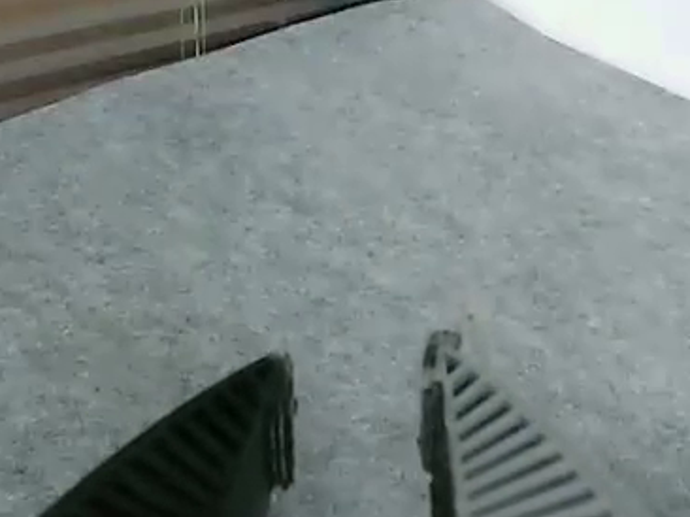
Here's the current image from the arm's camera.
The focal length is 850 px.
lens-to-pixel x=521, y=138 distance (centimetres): 46
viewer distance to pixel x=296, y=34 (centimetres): 54
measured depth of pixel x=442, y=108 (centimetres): 48
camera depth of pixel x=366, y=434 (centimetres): 30
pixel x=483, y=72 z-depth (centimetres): 52
